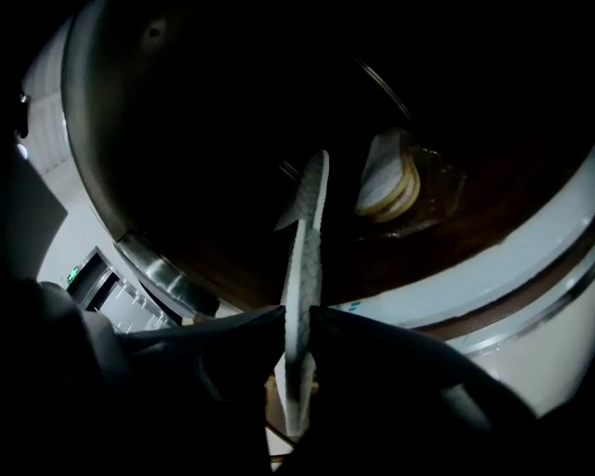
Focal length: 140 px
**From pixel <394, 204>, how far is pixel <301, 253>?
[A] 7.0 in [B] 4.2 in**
B

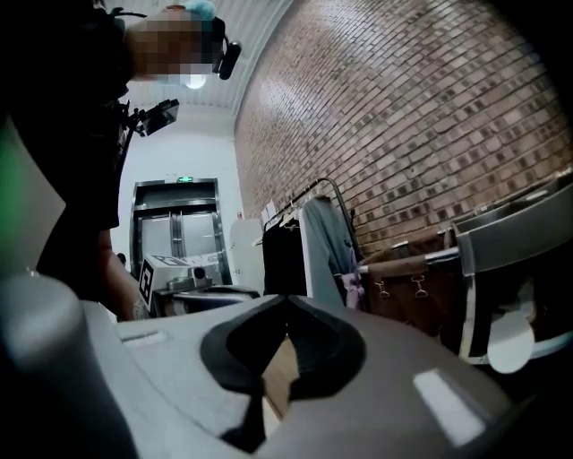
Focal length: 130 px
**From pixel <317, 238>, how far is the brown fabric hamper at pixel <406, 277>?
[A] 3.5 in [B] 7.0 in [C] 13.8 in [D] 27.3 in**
C

